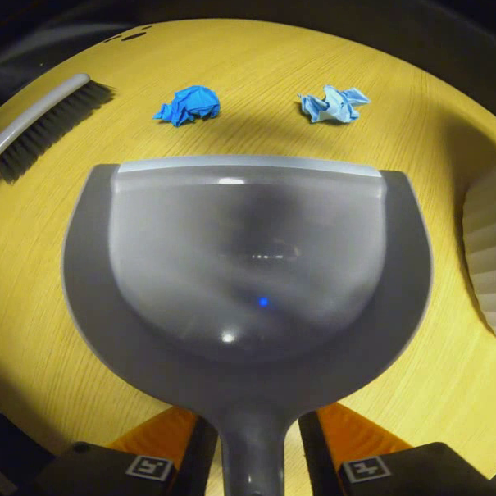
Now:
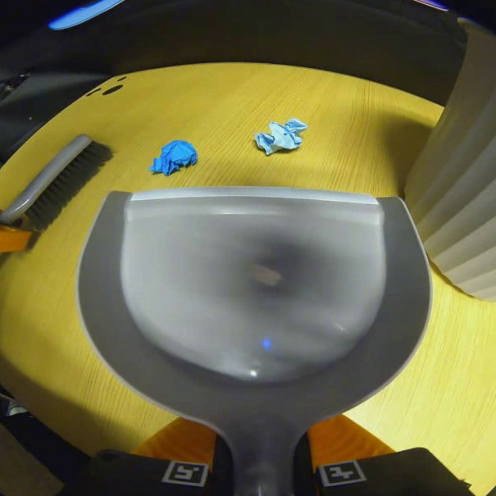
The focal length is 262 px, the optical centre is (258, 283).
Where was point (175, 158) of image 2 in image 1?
[190, 107]
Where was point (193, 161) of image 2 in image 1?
[214, 113]
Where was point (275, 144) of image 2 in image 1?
[327, 113]
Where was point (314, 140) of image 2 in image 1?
[368, 118]
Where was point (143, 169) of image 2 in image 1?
[146, 115]
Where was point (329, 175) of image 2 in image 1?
[383, 164]
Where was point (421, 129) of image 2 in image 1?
[477, 136]
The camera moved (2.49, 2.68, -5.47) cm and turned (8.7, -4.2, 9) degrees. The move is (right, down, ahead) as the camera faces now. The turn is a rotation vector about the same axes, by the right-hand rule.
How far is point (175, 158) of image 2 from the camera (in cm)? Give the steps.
Match in image 1: (190, 107)
Lens distortion: too large to triangulate
Depth ≈ 23.2 cm
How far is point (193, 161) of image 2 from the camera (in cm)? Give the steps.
Match in image 1: (214, 113)
Lens distortion: too large to triangulate
Depth ≈ 24.0 cm
